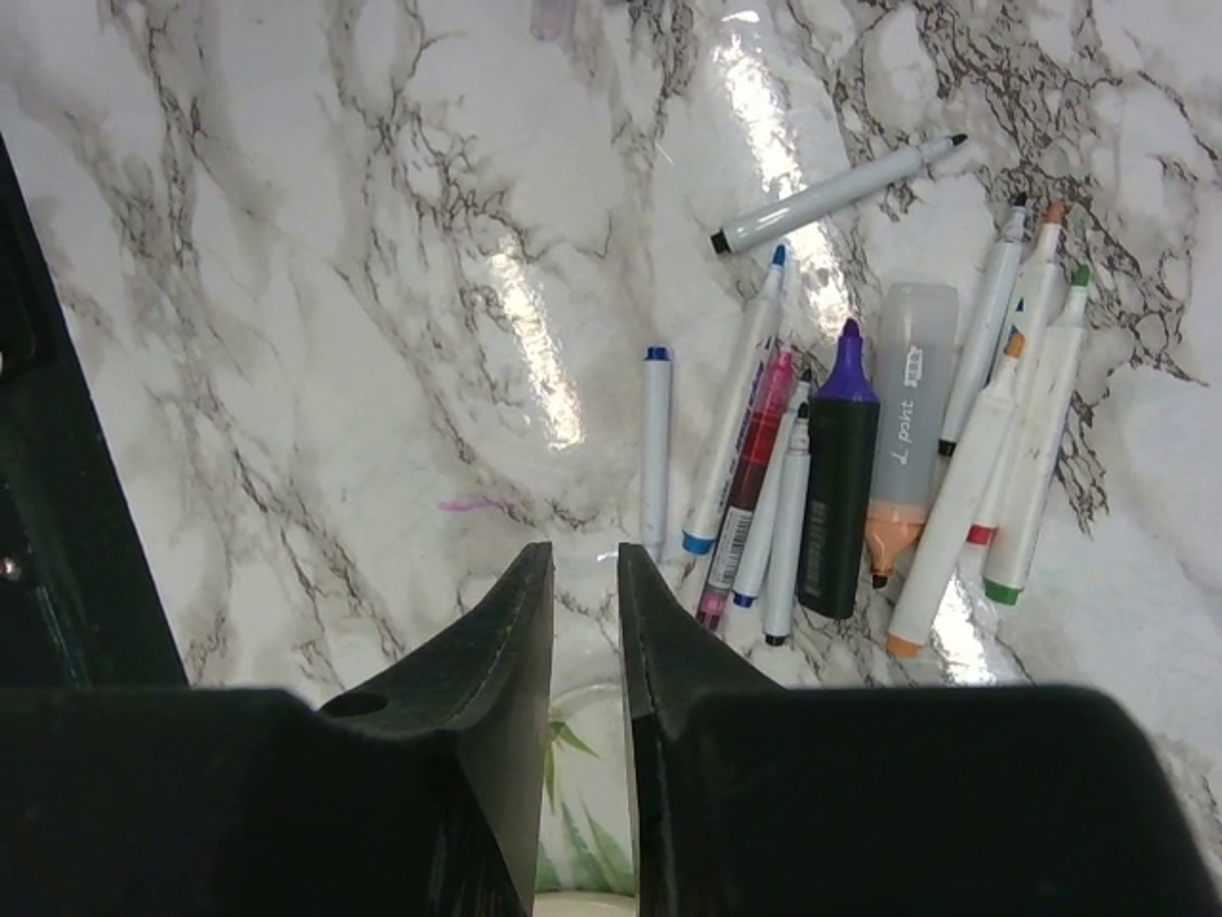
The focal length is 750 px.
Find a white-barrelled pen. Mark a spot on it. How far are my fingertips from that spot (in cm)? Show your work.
Where the fingertips would meet: pixel (585, 562), depth ≈ 14.9 cm
White-barrelled pen: pixel (795, 472), depth ≈ 25.5 cm
Forward = object depth - fingertip depth = 25.5 - 14.9 = 10.6 cm
Right of the fingertips ≈ 6.7 cm
Down from the fingertips ≈ -1.6 cm
Total distance = √(forward² + right² + down²) = √(10.6² + 6.7² + (-1.6)²) = 12.6 cm
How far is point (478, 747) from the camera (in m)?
0.066
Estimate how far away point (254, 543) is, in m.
0.329
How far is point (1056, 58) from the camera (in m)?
0.238
